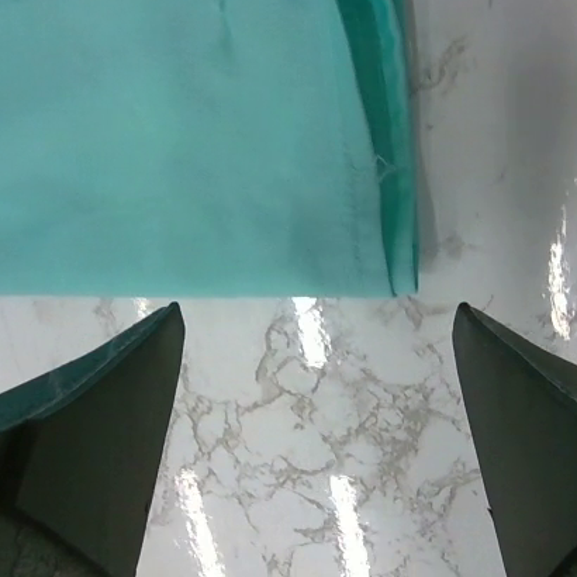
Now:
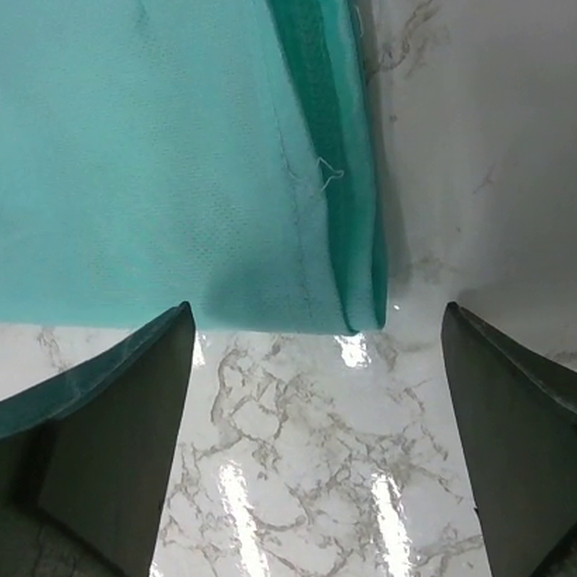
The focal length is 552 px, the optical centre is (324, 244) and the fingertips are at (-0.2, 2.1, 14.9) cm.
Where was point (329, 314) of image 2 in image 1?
[378, 281]
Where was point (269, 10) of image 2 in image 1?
[346, 39]
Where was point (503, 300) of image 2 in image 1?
[512, 271]
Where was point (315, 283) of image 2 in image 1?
[368, 256]
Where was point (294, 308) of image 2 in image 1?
[348, 277]
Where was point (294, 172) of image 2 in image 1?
[355, 167]
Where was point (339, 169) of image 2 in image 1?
[392, 165]
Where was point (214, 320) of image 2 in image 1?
[274, 288]
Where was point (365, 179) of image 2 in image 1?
[408, 174]
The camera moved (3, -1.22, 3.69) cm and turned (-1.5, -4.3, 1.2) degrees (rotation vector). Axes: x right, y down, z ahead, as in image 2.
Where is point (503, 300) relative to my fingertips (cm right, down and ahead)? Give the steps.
In image 1: (512, 271)
Lens distortion: small
Corrected for the turn = (512, 271) rotated by (1.5, 4.3, -1.2) degrees = (560, 253)
Parallax in x = 560 - 503 = 57 px
Pixels from centre = 560 - 324 = 236 px
Depth = (focal length * move right - pixels from centre * move ahead) / parallax = (552 * 3 - 236 * 3.69) / 57 = (1656 - 870.84) / 57 = 785.16 / 57 = 13.8 cm
Right of the camera = (x - centre x) * depth / focal length = (503 - 324) * 13.8 / 552 = 4.5 cm
Down from the camera = (y - centre y) * depth / focal length = (300 - 244) * 13.8 / 552 = 1.4 cm
From the fingertips = (right, down, depth) - fingertips = (4.5, 1.4, 13.8) - (-0.2, 2.1, 14.9) = (4.7, -0.7, -1.1) cm
Would closing now pinch that exact spot? maybe
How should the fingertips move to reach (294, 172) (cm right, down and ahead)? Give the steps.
In image 1: (355, 167)
Lens distortion: small
Corrected for the turn = (355, 167) rotated by (1.5, 4.3, -1.2) degrees = (395, 151)
Parallax in x = 395 - 294 = 101 px
Pixels from centre = 395 - 324 = 71 px
Depth = (focal length * move right - pixels from centre * move ahead) / parallax = (552 * 3 - 71 * 3.69) / 101 = (1656 - 261.99) / 101 = 1394.01 / 101 = 13.8 cm
Right of the camera = (x - centre x) * depth / focal length = (294 - 324) * 13.8 / 552 = -0.8 cm
Down from the camera = (y - centre y) * depth / focal length = (172 - 244) * 13.8 / 552 = -1.8 cm
From the fingertips = (right, down, depth) - fingertips = (-0.8, -1.8, 13.8) - (-0.2, 2.1, 14.9) = (-0.6, -3.9, -1.1) cm
Would closing now pinch that exact spot? no
